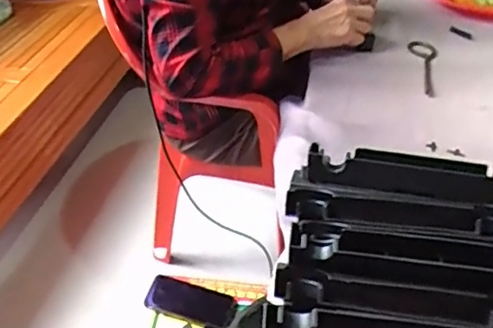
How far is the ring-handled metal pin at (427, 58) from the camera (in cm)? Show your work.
Edge pixels: (412, 41), (433, 96)
Physical size ≈ 9.6 cm
Size in the image = √((433 − 412)² + (96 − 41)²) = 59 px
Focal length ≈ 530 px
Depth = focal length × physical size ÷ size in the image = 530 × 9.6 ÷ 59 = 86.2 cm
